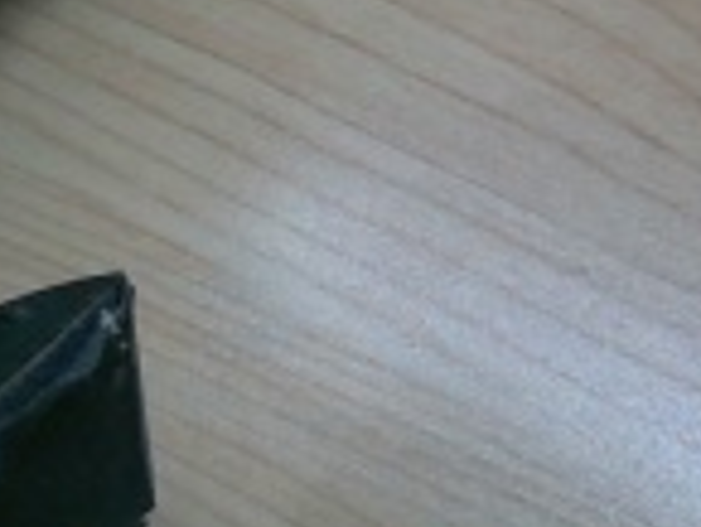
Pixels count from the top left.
> Can you tell me whether the point at (292, 229) or the point at (31, 345) is closer to the camera?
point at (31, 345)
> How far does the point at (26, 331) sit from the point at (84, 7)? Report lengths in inches. Just the number.
3.5
> Out of the point at (16, 340) and the point at (539, 181), which is closer in?
point at (16, 340)
> Estimate the distance between the camera and the point at (26, 331). Report lengths in inches. Just the number.
3.2
> depth from camera for the point at (674, 374)
Report lengths in inches. Just the number.
4.3
> How far does the point at (84, 7) lie from the point of view of this shot? Report lengths in inches. Just the number.
6.3
